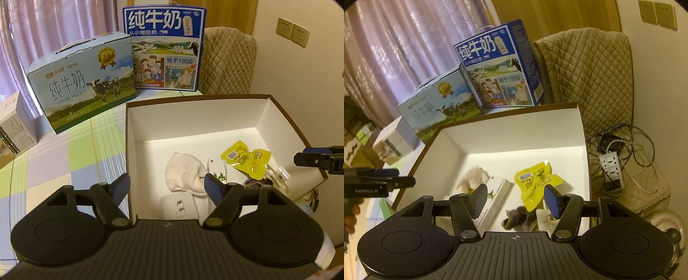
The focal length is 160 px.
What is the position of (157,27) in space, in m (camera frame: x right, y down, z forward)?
(-0.031, -0.300, 0.366)

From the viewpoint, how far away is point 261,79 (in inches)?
29.16

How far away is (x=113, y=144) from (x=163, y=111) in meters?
0.149

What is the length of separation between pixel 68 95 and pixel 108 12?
0.986 metres

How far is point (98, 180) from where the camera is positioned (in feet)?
1.009

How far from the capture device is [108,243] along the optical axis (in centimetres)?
4.6

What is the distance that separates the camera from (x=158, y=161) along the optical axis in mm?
346

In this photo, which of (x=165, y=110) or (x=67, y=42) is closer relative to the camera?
(x=165, y=110)

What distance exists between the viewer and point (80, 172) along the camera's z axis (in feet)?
1.039

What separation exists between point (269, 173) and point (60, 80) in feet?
1.676

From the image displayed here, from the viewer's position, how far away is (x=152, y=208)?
276mm

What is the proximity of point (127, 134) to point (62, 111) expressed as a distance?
249mm

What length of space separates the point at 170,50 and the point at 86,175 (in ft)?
1.301

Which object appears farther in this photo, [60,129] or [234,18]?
[234,18]

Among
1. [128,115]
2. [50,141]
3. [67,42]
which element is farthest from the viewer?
[67,42]

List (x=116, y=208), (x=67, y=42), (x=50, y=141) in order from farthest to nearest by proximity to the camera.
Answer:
(x=67, y=42) → (x=50, y=141) → (x=116, y=208)

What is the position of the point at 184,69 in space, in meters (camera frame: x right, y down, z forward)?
(0.051, -0.211, 0.461)

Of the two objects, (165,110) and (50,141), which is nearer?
(165,110)

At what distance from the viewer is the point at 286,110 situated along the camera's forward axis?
667 mm

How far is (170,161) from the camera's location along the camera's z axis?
1.068ft

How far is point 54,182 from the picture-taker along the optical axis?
291 mm

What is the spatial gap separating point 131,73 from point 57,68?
208 mm

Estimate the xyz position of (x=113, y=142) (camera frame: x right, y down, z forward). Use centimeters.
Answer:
(-13.2, 1.0, 37.5)
